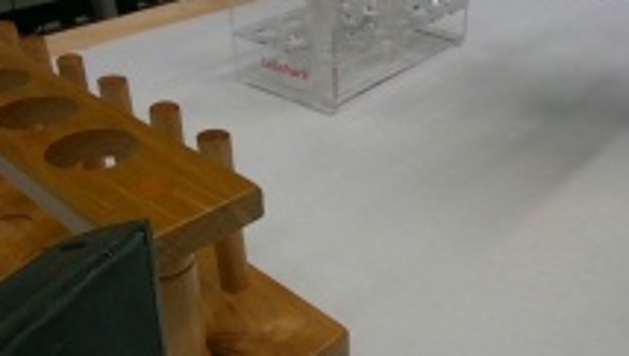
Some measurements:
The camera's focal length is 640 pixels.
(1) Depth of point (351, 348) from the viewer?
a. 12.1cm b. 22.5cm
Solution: b. 22.5cm
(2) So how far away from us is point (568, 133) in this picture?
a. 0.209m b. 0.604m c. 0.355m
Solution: c. 0.355m
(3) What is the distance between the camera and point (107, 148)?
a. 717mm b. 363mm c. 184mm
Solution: c. 184mm
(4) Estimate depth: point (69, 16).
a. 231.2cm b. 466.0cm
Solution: a. 231.2cm
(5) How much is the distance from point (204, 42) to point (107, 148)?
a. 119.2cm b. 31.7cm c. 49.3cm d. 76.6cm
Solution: b. 31.7cm
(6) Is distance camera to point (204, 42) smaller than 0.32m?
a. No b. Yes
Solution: a. No
